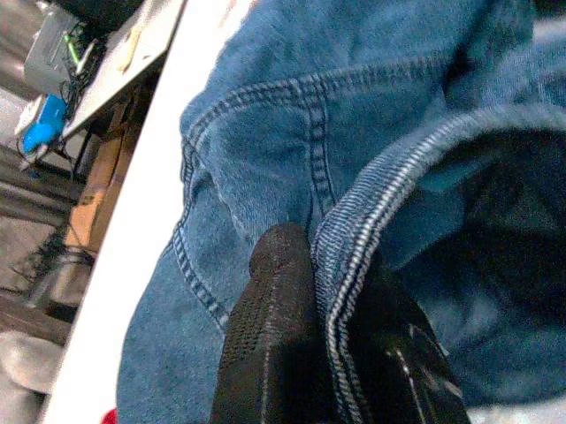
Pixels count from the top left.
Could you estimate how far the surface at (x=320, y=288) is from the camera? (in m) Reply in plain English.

From the look of it, the surface at (x=320, y=288) is 0.066 meters from the camera.

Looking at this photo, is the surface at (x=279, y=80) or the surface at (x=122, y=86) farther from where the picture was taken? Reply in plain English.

Of the surface at (x=279, y=80) and the surface at (x=122, y=86), the more remote from the camera is the surface at (x=122, y=86).

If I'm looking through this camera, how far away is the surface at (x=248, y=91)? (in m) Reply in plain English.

In this image, the depth of the surface at (x=248, y=91) is roughly 0.130 meters.

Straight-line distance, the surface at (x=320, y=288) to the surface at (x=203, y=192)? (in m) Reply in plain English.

From the surface at (x=320, y=288) to the surface at (x=203, y=192) it is 0.096 meters.

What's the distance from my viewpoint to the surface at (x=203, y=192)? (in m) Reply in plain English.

The z-distance from the camera to the surface at (x=203, y=192) is 0.150 meters.

